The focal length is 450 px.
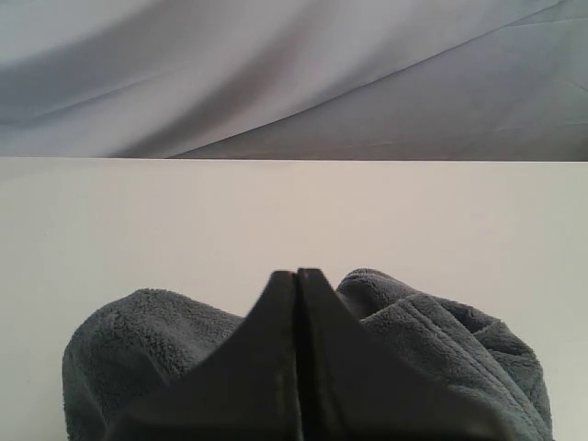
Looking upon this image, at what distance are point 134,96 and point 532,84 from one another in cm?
94.2

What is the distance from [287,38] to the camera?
3.322 feet

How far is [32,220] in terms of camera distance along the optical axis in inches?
21.90

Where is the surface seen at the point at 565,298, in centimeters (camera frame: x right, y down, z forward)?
(25.1, 9.0, 42.0)

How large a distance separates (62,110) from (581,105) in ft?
4.091

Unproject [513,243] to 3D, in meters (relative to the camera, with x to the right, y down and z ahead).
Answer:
(0.242, 0.047, 0.501)

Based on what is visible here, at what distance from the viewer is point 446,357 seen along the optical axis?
0.254 m

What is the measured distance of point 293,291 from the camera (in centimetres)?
10.1

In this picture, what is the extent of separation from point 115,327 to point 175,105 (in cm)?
92.5

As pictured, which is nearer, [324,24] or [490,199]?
[490,199]

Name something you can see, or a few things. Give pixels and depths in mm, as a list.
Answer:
- towel (139,340): 222 mm

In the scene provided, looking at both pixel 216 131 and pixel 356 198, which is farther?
pixel 216 131

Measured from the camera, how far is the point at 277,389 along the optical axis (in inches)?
2.46

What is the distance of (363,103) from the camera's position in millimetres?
1095

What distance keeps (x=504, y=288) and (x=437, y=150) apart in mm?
773

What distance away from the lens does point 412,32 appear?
40.14 inches

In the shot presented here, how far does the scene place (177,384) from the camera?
0.209ft

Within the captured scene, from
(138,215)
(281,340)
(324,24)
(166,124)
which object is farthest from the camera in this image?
(166,124)
